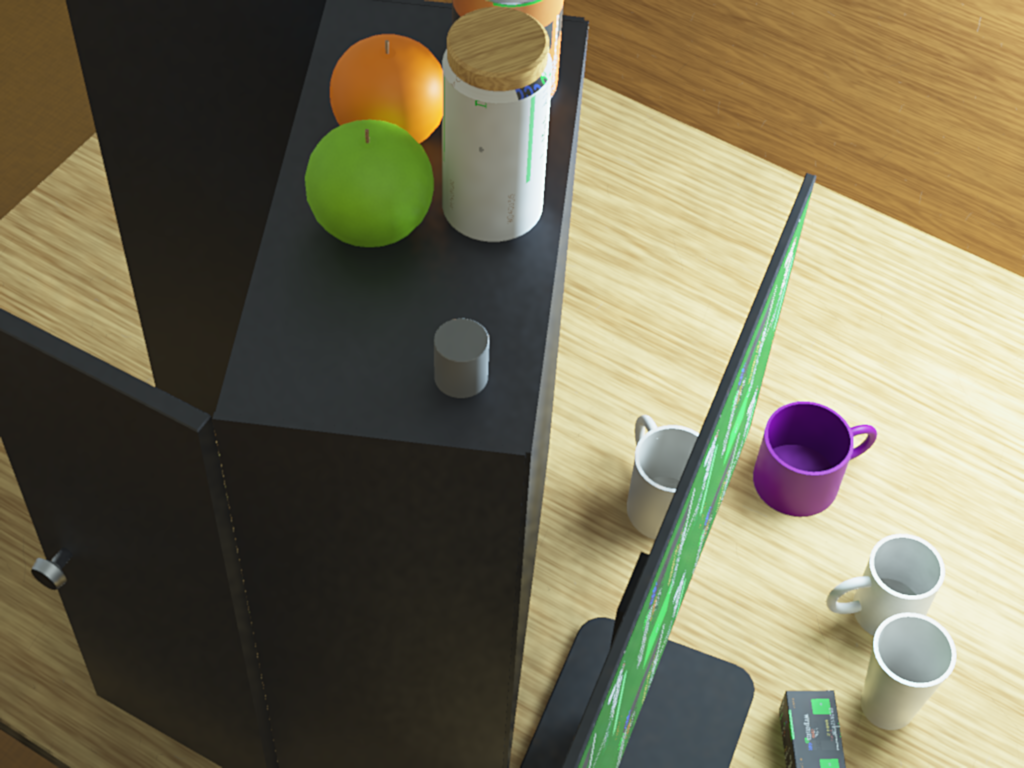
What's the length of the vector from the mug at <807, 449> to the jar at <495, 123>? (Unit: m) No need to be exact.
Answer:
0.8 m
What's the distance to the spot at pixel <719, 494> from the camera position? (Unit: m) No need to be exact.
Answer:
1.4 m
Estimate the distance between the camera and the spot at pixel <720, 670>. (Unit: m) No need to be exact.
Answer:
1.5 m
What's the depth to the jar at <495, 123>? (Unit: m) No need to be exact.
Answer:
1.0 m
the mug at <807, 449> further from lens than the cylinder at <461, 358>
Return a boolean.
Answer:
True
Camera-to-spot at pixel <887, 584> range? (Unit: m) No need to be exact.
Answer:
1.6 m
If I drew a straight line from the spot at pixel <711, 428> to the cylinder at <461, 358>, how long would it be? (Unit: m) No need to be exact.
Answer:
0.2 m
